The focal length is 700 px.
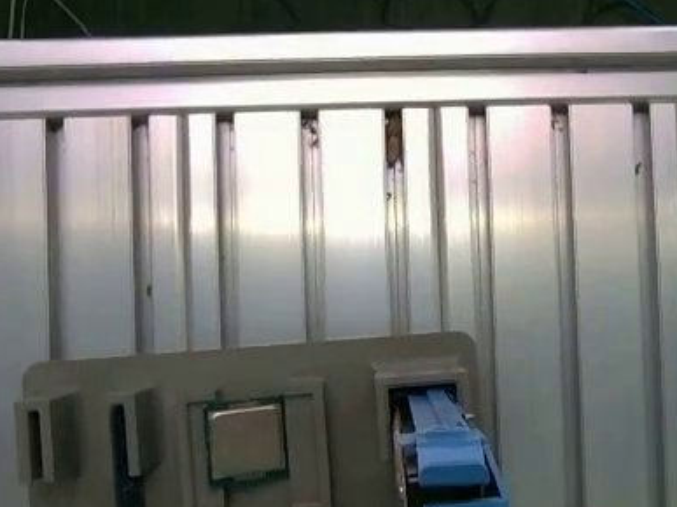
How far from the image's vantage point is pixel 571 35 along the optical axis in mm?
329

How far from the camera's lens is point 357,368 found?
0.317m

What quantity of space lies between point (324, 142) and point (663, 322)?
18.4 centimetres

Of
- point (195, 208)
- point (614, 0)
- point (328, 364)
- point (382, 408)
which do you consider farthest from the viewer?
point (614, 0)

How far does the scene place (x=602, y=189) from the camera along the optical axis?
326 mm

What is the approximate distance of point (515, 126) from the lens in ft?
1.082

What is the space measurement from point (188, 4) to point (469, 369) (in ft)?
3.521

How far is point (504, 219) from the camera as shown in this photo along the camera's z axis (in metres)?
0.327

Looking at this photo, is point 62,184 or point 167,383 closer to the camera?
point 167,383

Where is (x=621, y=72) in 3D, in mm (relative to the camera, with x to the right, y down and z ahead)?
(137, -88, 328)

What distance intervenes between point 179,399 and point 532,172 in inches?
7.63

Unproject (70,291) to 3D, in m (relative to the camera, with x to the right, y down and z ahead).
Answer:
(-0.125, 0.018, 0.338)

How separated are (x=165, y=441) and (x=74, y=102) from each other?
16.5cm

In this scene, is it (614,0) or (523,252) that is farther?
(614,0)

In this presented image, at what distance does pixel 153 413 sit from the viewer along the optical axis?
1.041ft

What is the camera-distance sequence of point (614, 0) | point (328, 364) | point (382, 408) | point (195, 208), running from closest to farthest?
point (382, 408) < point (328, 364) < point (195, 208) < point (614, 0)

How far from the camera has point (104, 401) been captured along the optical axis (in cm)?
32.3

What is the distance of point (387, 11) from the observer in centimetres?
120.1

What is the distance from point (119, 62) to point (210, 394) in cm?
16.2

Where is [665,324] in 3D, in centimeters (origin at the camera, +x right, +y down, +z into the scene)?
(15.7, 3.4, 31.8)

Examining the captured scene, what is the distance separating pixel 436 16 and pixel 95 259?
99.1 centimetres

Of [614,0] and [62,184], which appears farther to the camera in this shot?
[614,0]

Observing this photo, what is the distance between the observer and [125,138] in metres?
0.342
